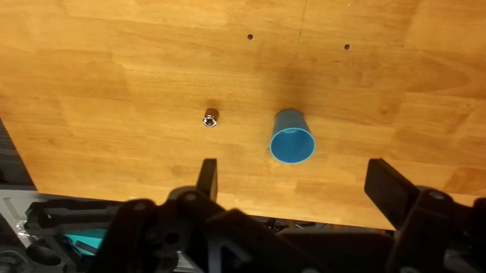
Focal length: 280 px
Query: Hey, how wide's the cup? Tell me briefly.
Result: The cup is approximately 0.073 meters in width.
